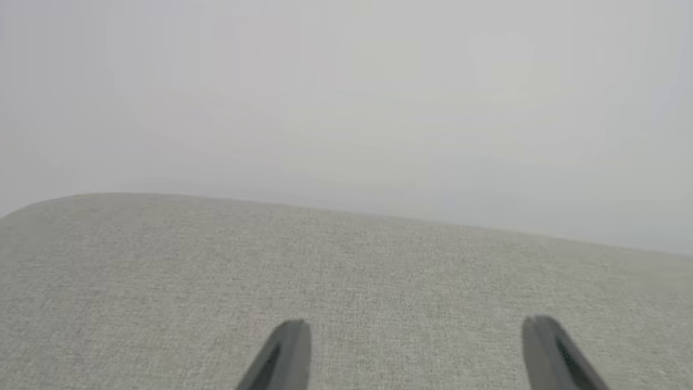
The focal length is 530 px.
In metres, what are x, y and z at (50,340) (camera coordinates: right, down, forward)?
(-0.158, 0.079, 0.298)

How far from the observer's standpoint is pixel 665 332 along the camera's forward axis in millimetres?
309

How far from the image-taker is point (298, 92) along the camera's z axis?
55.7 cm

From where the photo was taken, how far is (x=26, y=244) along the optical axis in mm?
396

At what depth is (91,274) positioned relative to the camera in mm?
357

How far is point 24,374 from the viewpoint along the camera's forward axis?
27.6 cm

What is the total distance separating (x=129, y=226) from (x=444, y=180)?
320 mm

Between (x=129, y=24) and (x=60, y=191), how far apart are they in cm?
20.4

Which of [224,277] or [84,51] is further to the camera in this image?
[84,51]

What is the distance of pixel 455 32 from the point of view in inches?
20.53

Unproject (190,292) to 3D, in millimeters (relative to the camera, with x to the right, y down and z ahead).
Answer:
(-95, 60, 336)

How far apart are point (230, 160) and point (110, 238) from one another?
20.8 centimetres

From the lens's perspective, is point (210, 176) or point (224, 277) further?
point (210, 176)

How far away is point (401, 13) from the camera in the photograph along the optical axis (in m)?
0.52

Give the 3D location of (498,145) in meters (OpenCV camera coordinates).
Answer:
(0.162, -0.055, 0.567)

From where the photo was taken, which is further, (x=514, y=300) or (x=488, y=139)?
(x=488, y=139)

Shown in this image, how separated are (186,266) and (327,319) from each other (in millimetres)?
109

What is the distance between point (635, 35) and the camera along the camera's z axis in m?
0.51

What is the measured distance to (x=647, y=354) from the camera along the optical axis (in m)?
0.29

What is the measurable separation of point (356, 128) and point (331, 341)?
0.31 metres

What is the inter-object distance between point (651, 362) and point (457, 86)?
339 mm
